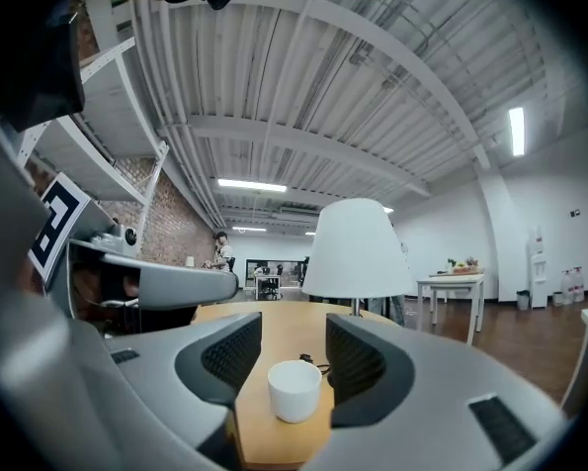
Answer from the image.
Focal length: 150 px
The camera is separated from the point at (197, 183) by 2.55 m.
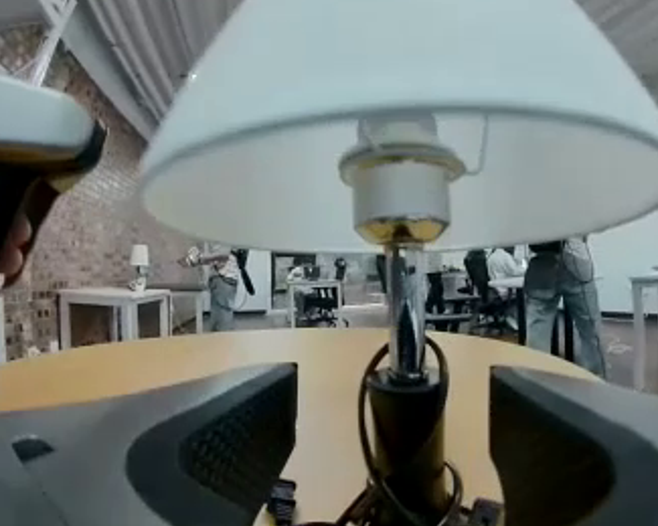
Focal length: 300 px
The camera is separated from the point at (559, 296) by 1.47 m.
